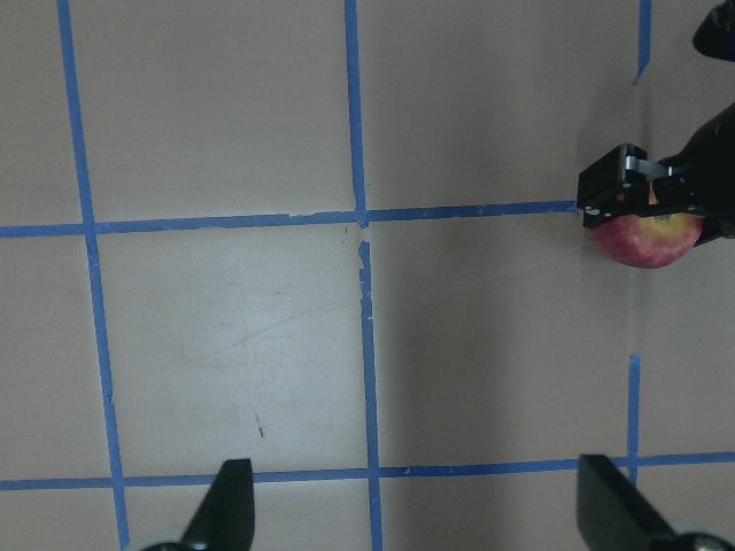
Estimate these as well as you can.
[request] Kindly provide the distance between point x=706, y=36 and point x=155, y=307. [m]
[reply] Around 0.463 metres, point to point.
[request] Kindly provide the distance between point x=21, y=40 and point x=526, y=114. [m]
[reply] Around 0.429 metres, point to point.
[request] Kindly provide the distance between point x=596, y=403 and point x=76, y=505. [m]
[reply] Around 0.495 metres, point to point.
